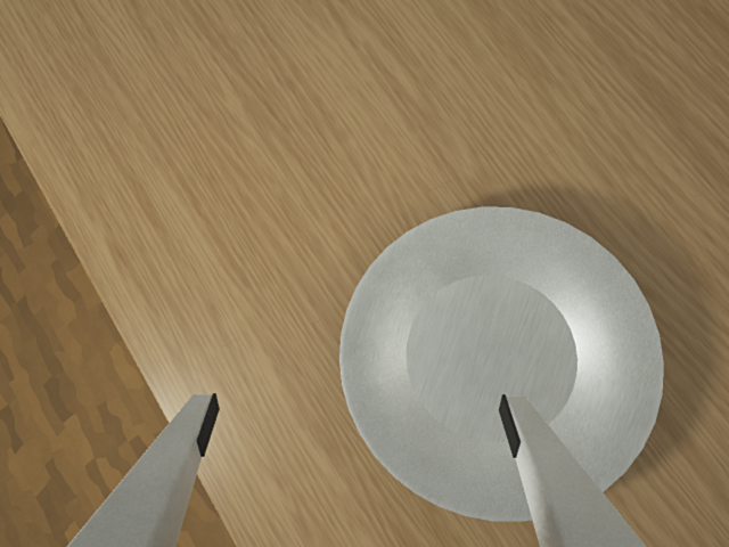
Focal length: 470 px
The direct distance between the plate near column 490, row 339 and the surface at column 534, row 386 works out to 3 centimeters.
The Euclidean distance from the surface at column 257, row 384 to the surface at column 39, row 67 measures 28 centimeters.
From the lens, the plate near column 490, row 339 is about 25 centimeters away.
